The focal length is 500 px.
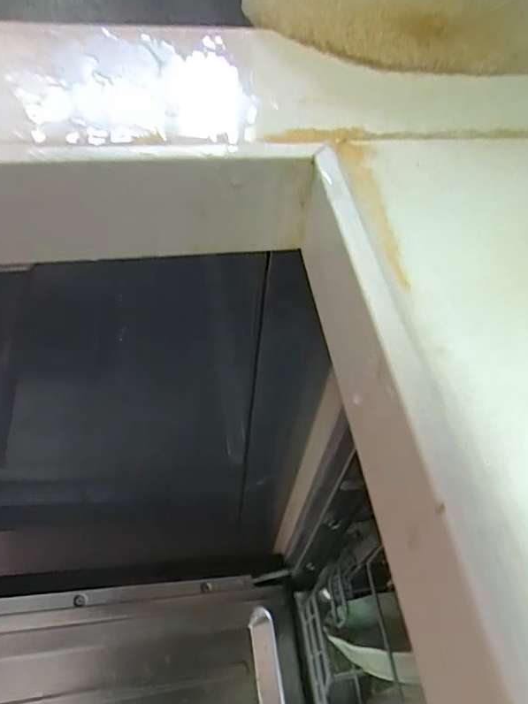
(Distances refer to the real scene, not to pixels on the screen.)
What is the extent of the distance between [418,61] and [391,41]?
19 millimetres

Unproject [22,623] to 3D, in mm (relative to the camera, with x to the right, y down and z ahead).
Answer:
(-251, 282, 538)

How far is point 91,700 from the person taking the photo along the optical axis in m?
0.53

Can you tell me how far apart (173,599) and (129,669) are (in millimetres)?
80

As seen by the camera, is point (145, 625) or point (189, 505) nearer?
point (145, 625)

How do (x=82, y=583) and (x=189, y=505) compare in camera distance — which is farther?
(x=189, y=505)

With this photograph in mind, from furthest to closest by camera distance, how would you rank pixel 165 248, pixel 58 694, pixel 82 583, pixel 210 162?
pixel 82 583 > pixel 58 694 > pixel 165 248 > pixel 210 162

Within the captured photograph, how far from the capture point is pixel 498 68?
26.3cm

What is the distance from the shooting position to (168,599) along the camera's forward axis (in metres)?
0.60

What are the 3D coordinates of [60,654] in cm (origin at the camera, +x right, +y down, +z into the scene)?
(-21.3, 31.7, 54.1)

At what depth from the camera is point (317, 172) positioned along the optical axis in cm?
20.1

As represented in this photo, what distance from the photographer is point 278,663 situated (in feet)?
1.98

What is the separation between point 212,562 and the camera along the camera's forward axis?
64.5 cm

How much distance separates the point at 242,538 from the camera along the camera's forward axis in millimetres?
672

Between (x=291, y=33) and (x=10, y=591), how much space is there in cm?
59.9

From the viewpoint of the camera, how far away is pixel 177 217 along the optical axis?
212 mm

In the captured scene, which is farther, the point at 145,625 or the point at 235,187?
the point at 145,625

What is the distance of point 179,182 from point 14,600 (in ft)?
1.79

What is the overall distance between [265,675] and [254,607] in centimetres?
7.3

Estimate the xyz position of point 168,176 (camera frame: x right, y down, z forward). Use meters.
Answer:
(-0.037, -0.068, 0.196)

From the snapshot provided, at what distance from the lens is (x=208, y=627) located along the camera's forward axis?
599 millimetres

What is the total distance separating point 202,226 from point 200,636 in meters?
0.54

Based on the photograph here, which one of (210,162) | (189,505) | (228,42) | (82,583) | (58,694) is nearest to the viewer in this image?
(210,162)
